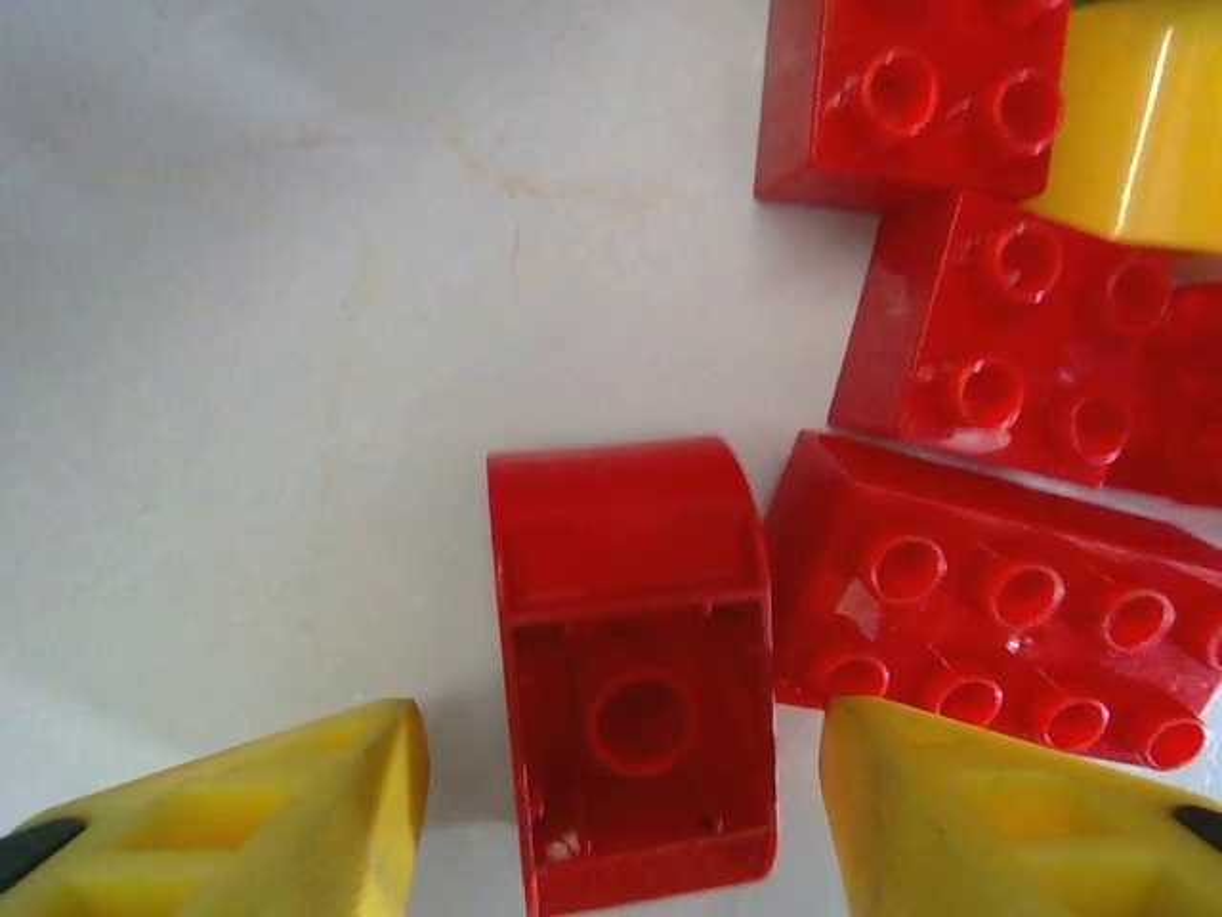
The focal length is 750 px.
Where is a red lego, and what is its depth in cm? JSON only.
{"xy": [631, 554], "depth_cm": 8.5}
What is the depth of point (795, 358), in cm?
10.7
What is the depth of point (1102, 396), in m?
0.09
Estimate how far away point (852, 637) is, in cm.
9.1
